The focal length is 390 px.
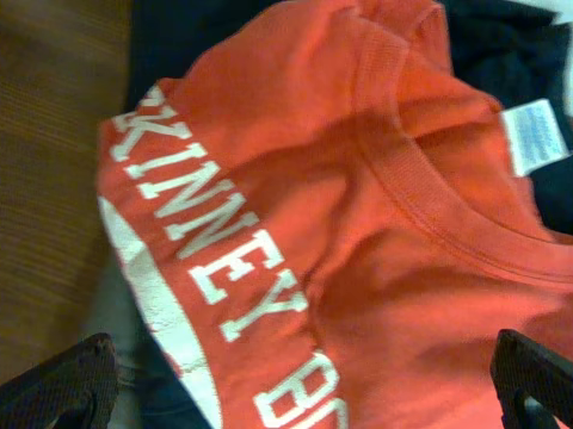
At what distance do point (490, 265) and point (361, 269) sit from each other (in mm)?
66

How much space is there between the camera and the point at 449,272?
0.189m

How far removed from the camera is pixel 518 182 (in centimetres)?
20.0

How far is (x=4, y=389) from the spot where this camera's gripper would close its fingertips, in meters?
0.059

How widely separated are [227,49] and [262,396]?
0.179 meters

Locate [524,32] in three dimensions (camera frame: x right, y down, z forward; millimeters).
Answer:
(137, -105, 214)

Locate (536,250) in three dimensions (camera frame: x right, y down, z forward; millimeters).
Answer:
(124, 18, 185)

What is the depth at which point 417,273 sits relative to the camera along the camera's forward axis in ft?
0.617

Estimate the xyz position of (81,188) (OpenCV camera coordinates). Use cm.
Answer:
(-14.6, -1.8, 28.4)

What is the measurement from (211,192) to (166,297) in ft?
0.186

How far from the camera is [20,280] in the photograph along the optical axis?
0.893ft

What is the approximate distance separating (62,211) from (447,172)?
256 mm

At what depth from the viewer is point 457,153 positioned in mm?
190

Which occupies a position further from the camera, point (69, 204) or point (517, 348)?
point (69, 204)

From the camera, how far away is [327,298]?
189 mm

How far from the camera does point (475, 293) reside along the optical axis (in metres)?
0.188

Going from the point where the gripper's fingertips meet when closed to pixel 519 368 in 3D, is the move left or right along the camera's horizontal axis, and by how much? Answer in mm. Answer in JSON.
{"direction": "right", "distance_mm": 47}

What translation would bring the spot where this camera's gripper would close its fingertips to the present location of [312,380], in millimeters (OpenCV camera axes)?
(8, 45, 88)

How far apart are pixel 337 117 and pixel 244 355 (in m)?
0.129

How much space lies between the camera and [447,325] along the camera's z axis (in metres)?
0.184

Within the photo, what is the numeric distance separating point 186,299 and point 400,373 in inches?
4.21

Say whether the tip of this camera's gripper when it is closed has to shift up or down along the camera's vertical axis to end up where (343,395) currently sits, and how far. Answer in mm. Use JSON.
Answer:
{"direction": "down", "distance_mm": 52}

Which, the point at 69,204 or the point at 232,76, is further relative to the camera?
the point at 69,204

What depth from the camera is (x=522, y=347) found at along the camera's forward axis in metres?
0.080

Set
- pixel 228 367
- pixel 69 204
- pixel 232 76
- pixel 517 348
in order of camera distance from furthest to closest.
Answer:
pixel 69 204 → pixel 232 76 → pixel 228 367 → pixel 517 348

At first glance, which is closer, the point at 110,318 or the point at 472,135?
the point at 472,135

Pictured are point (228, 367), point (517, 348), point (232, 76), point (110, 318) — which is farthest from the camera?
point (110, 318)
